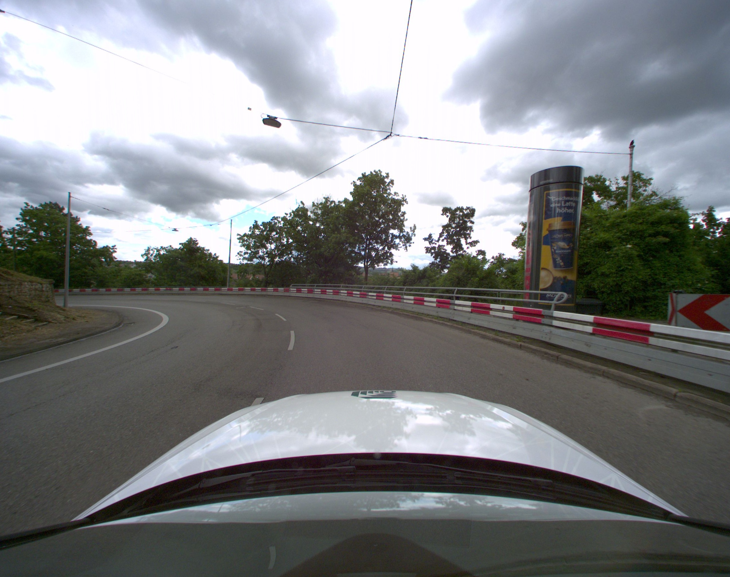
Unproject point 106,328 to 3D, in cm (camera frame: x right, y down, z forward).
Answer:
(-1155, 179, 1194)

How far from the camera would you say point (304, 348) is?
22.2 feet

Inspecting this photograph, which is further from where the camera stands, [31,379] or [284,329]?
[284,329]

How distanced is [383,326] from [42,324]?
1461 centimetres

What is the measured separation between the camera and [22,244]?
132 ft

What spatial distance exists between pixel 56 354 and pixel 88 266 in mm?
52459

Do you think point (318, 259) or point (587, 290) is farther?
point (318, 259)

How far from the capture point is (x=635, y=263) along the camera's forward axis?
35.3 ft

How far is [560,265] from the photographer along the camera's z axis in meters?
8.22

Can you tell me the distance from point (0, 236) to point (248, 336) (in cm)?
6125

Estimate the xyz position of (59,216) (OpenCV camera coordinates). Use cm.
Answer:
(-4796, -1071, 4215)

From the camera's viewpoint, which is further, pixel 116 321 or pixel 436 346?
pixel 116 321

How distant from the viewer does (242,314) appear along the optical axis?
16.2 m

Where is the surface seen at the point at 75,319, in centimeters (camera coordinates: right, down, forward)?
(-1471, 160, 1362)

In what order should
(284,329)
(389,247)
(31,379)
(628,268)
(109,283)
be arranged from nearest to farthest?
1. (31,379)
2. (284,329)
3. (628,268)
4. (389,247)
5. (109,283)

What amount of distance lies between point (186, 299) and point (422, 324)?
3022 cm

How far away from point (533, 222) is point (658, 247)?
297 inches

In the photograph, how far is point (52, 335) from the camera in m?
9.79

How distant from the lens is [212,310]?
1910 cm

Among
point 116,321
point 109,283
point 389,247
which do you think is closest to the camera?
point 116,321

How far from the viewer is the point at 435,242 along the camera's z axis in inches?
988

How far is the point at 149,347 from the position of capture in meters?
7.67

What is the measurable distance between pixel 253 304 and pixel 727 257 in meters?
27.5
